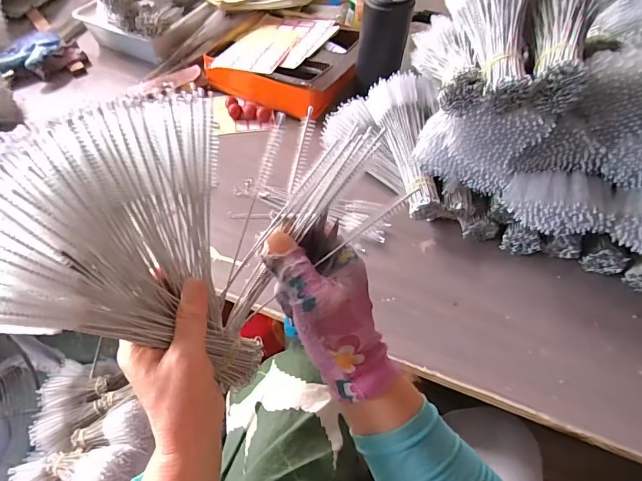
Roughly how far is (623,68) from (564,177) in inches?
4.78

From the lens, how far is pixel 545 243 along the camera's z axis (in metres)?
0.589

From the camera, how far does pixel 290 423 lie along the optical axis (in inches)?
18.06

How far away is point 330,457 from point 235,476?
0.110m

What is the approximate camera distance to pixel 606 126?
0.475 m

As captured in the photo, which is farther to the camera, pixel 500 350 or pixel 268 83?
pixel 268 83

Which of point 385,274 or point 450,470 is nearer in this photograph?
point 450,470

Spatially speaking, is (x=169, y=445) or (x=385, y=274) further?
(x=385, y=274)

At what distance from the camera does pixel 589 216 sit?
49.3 centimetres

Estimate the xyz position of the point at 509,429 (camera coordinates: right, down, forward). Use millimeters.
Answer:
(249, 254, 556)

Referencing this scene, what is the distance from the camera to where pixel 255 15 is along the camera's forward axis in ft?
2.990

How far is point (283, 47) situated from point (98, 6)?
1.335 feet

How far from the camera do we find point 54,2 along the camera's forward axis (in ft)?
3.267

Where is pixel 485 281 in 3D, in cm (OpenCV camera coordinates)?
(22.4, 5.8, 57.8)

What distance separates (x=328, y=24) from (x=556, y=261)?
62.9 centimetres

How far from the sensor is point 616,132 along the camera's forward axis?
1.565 ft

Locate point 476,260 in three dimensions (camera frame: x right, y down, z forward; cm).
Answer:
(22.0, 3.1, 60.5)

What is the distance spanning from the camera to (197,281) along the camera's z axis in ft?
0.956

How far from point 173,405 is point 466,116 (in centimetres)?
41.7

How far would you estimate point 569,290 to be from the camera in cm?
58.1

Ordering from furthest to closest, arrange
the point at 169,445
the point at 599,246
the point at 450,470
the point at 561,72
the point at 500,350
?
the point at 599,246 → the point at 500,350 → the point at 561,72 → the point at 450,470 → the point at 169,445

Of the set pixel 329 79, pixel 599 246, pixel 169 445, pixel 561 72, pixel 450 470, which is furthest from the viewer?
pixel 329 79

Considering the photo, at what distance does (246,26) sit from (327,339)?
0.841m
